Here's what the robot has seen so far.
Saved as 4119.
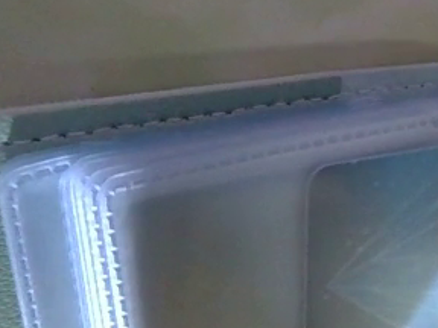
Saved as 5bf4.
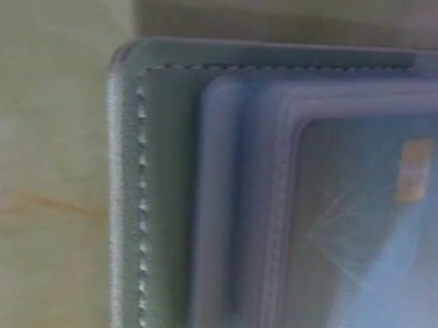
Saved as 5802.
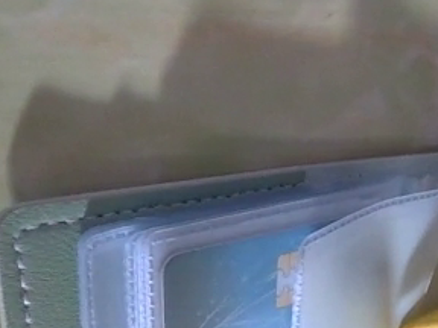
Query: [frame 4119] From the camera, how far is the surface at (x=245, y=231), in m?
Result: It's roughly 0.076m from the lens.
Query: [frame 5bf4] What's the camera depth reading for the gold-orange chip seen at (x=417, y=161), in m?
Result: It's roughly 0.101m from the lens.
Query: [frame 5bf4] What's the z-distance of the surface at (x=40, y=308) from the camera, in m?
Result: Roughly 0.084m from the viewpoint.
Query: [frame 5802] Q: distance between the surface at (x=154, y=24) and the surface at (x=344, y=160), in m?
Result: About 0.050m.
